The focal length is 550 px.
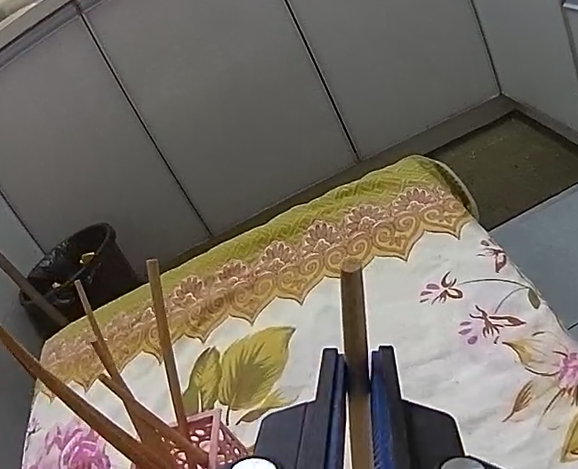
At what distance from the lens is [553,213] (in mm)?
981

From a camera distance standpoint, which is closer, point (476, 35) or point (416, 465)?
point (416, 465)

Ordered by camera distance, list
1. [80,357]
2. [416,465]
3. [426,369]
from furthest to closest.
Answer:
[80,357] > [426,369] > [416,465]

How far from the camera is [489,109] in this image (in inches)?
51.62

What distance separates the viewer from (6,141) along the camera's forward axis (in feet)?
3.783

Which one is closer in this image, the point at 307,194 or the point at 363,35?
the point at 363,35

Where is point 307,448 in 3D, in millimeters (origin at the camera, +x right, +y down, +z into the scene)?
(2, 37, 89)

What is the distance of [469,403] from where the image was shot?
39.7 cm

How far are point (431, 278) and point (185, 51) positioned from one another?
832mm

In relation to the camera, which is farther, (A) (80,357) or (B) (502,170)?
(B) (502,170)

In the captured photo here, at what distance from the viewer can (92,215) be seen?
1272mm

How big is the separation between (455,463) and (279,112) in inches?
47.06

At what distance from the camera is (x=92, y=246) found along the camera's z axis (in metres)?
1.209

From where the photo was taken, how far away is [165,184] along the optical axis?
1.267m

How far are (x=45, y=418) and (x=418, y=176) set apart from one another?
0.572 metres

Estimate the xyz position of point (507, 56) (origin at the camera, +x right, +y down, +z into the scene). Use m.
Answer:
(0.496, -0.416, 1.149)

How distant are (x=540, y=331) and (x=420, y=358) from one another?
0.107m

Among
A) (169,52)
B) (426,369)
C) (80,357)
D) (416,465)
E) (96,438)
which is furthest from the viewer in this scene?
(169,52)

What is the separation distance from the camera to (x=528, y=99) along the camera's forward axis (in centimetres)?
114.8

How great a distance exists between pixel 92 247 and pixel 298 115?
56.0 cm

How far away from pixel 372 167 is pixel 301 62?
0.321m

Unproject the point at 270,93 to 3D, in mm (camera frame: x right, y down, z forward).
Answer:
(-45, -316, 1209)

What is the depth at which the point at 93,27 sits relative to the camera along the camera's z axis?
107.4 cm
